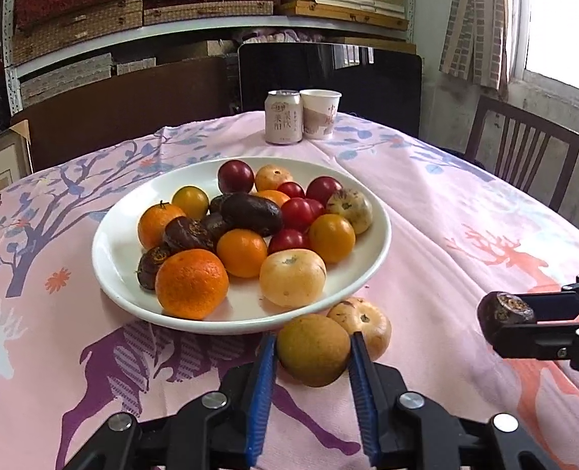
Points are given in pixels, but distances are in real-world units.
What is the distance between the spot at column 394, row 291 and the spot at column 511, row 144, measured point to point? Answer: 33.4 in.
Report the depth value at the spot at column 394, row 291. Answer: 9.1 in.
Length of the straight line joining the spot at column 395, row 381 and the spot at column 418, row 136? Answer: 67.9 in.
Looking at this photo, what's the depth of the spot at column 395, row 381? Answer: 3.3 in.
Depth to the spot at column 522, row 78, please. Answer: 42.8 in.
